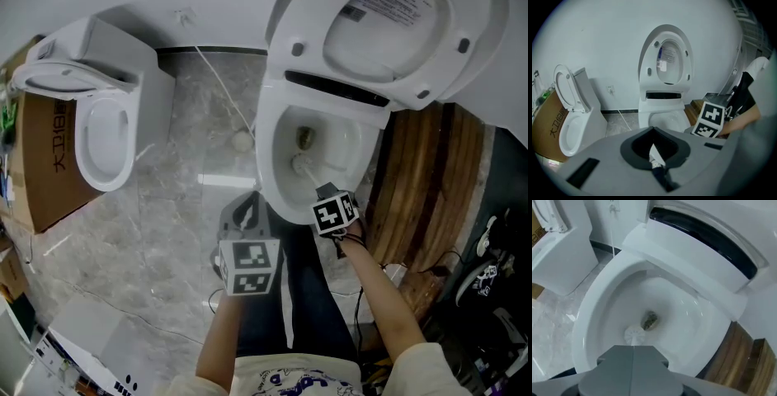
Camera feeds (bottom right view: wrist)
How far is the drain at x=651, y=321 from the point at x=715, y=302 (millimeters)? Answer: Close to 311 mm.
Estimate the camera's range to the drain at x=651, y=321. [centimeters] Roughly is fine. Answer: Roughly 48 cm from the viewpoint.
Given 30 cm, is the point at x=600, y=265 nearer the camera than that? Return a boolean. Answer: false
